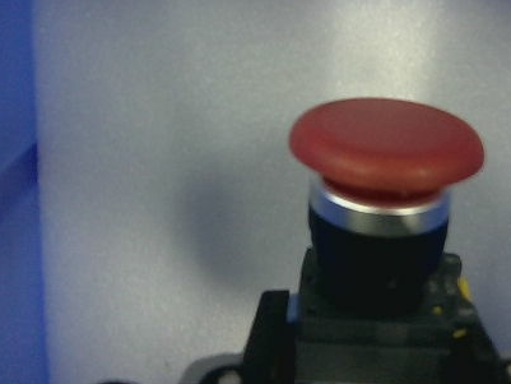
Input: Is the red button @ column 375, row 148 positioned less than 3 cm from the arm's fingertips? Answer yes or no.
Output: no
